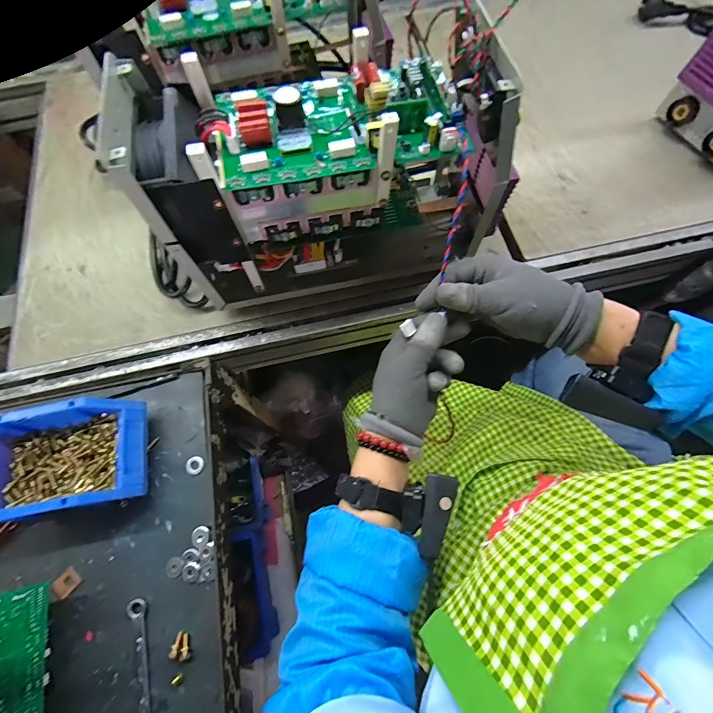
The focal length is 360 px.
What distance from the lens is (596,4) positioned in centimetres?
66.7

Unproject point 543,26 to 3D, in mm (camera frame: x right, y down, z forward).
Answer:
(346, -609, 659)

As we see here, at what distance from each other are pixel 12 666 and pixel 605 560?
487 mm

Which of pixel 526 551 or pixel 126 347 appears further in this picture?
pixel 126 347

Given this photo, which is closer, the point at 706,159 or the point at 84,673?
the point at 84,673

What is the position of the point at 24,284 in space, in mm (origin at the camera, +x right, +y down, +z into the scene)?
(-492, -106, 529)

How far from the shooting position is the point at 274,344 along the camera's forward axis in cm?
48.3

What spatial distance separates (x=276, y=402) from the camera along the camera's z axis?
3.600ft

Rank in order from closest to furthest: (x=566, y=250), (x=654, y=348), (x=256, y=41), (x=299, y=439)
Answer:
(x=654, y=348)
(x=256, y=41)
(x=566, y=250)
(x=299, y=439)

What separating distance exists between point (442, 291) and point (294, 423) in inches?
33.87

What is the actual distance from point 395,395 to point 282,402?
82.6cm

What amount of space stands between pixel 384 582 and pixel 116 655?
0.964 feet

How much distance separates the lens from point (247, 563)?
2.086ft

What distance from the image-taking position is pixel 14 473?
0.384m

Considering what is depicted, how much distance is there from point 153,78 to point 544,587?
0.609 m

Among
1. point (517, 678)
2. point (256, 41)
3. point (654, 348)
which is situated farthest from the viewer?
point (256, 41)

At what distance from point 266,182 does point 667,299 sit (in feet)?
2.069

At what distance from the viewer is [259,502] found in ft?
2.310

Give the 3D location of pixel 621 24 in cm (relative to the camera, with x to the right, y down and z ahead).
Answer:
(48.8, -61.3, 65.8)

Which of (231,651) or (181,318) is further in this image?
(181,318)

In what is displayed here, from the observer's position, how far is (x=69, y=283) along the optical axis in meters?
0.518

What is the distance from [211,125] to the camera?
0.327 meters

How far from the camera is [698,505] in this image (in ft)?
0.608
